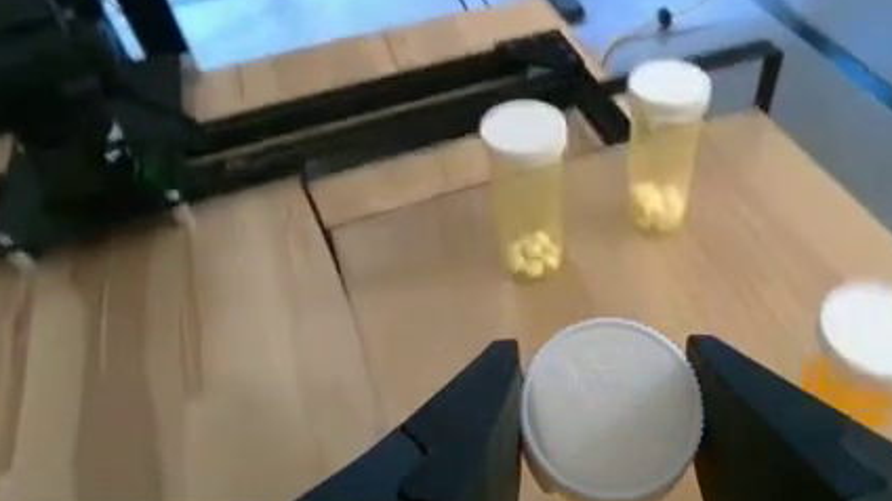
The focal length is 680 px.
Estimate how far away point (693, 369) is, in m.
0.098
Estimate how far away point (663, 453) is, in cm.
9.3
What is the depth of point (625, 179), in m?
0.278
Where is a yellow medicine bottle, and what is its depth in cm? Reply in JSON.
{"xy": [524, 133], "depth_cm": 20.7}
